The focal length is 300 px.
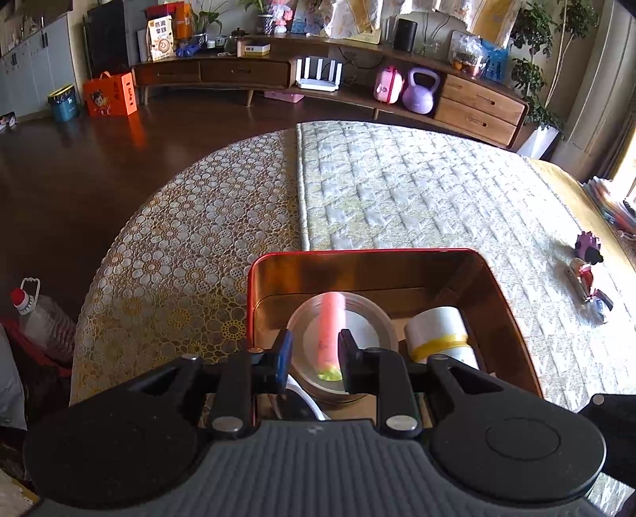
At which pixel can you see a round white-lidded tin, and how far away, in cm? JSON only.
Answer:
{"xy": [369, 325], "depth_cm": 20.5}

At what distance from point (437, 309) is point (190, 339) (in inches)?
7.35

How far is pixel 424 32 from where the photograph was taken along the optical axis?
4.262ft

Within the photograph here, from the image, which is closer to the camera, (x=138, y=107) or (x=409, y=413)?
(x=409, y=413)

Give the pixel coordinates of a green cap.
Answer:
(330, 374)

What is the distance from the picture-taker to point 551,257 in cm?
32.1

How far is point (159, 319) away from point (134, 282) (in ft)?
0.173

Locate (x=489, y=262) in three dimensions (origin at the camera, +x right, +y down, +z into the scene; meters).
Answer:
(0.199, -0.003, 0.298)

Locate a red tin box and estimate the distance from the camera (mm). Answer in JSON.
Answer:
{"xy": [357, 254], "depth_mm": 203}

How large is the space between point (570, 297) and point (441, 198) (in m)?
0.225

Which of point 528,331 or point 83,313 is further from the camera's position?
point 528,331

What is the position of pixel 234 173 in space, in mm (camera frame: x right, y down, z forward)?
(-103, -118, 361)

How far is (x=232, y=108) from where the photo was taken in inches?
63.49

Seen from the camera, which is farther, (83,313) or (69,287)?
(69,287)

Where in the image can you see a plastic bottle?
(40, 318)

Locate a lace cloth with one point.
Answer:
(190, 247)

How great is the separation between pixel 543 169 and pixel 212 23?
2.087 meters

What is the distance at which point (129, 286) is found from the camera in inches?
9.46

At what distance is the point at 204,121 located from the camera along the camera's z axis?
4.894 ft

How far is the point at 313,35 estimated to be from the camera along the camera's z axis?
4.501ft

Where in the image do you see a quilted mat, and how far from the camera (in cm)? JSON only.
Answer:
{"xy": [417, 198], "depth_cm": 35.7}

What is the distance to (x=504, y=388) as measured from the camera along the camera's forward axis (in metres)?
0.067

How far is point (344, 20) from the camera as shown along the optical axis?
49.99 inches
